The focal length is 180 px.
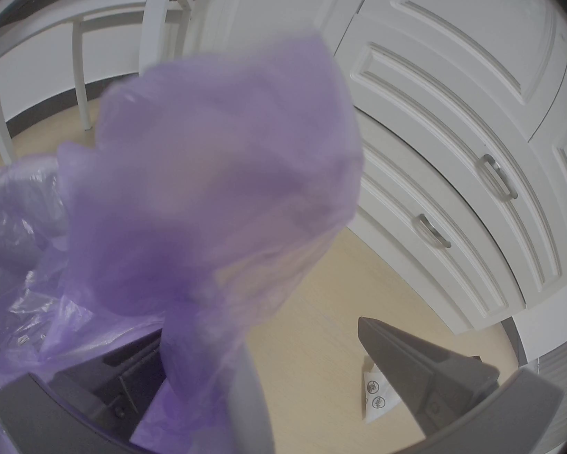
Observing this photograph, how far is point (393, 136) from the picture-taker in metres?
0.310

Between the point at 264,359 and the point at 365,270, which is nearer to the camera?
the point at 264,359

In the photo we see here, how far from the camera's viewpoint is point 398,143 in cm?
31.1

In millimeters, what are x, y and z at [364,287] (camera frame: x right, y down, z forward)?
(195, 141, 395)

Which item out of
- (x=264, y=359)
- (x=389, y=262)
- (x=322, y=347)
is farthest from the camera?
(x=389, y=262)

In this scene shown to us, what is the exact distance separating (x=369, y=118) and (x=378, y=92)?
5.5cm

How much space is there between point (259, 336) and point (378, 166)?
1.337 ft

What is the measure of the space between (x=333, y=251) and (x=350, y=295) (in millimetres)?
110

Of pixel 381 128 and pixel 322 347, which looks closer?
pixel 322 347

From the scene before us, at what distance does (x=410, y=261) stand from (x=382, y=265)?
0.251ft

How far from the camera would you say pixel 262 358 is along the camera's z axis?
9.23 inches

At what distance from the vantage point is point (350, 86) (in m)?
0.301

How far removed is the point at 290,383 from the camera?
0.732ft

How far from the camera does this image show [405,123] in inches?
11.04

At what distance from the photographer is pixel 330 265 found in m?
0.395

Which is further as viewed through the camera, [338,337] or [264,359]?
[338,337]

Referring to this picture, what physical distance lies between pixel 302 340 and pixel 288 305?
68 mm

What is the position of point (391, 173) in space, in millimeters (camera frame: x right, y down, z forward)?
(236, -117, 351)

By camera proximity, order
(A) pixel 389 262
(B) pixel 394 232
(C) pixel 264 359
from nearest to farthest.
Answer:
(C) pixel 264 359
(B) pixel 394 232
(A) pixel 389 262

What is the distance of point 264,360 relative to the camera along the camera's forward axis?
0.234 m

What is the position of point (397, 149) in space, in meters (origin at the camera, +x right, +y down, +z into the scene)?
(0.234, -0.159, 0.317)

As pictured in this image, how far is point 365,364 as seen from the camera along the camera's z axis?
0.914 feet

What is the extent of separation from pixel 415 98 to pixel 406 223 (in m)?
0.270
